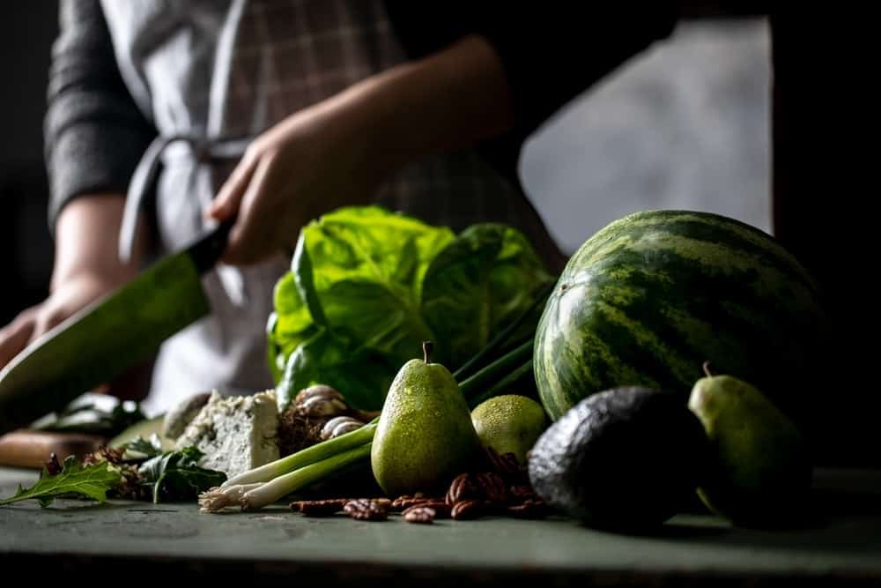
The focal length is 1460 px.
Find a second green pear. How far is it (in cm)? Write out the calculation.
Pixel: (423, 430)
Edges: (409, 492), (430, 346)
Size in the image = √((430 − 409)² + (492 − 346)²) = 148 px
Real size ≈ 9.7 cm
Depth = focal length × real size ÷ size in the image = 1460 × 9.7 ÷ 148 = 95.7 cm
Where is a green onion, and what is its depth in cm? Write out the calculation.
Pixel: (280, 483)
Edges: (203, 509), (368, 453)
Size in the image = √((368 − 203)² + (509 − 453)²) = 174 px
Real size ≈ 11.6 cm
Depth = focal length × real size ÷ size in the image = 1460 × 11.6 ÷ 174 = 97.3 cm
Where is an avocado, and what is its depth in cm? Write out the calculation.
Pixel: (620, 458)
Edges: (530, 478), (707, 441)
Size in the image = √((707 − 530)² + (478 − 441)²) = 181 px
Real size ≈ 10.3 cm
Depth = focal length × real size ÷ size in the image = 1460 × 10.3 ÷ 181 = 83.1 cm
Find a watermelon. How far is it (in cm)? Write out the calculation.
Pixel: (678, 311)
Edges: (541, 319), (821, 306)
Size in the image = √((821 − 541)² + (319 − 306)²) = 280 px
Real size ≈ 18.0 cm
Depth = focal length × real size ÷ size in the image = 1460 × 18.0 ÷ 280 = 93.9 cm
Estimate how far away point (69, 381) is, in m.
1.250
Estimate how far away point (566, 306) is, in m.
0.970
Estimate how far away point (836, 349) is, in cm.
95.3
